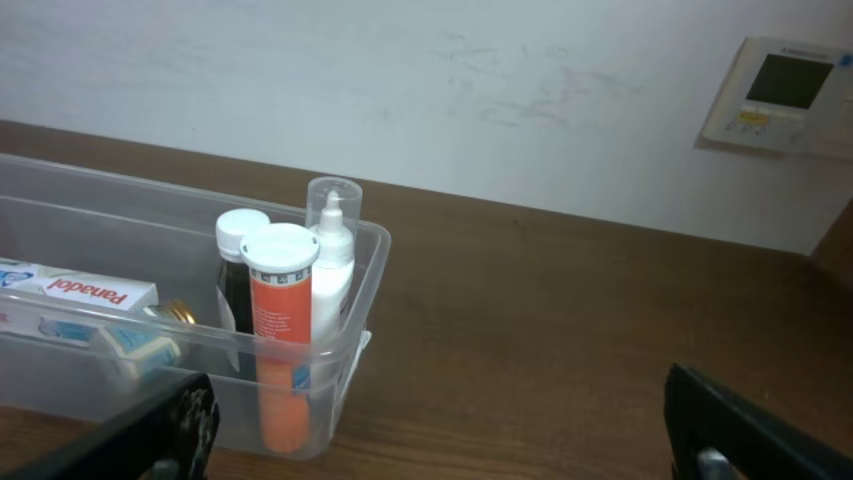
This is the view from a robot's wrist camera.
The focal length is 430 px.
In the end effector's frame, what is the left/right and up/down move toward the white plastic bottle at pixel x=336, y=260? left by 5.1 centimetres and down by 4.4 centimetres
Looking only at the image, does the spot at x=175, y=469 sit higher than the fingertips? nope
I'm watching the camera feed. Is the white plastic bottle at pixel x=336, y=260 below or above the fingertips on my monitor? above
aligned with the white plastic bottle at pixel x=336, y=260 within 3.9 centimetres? nope
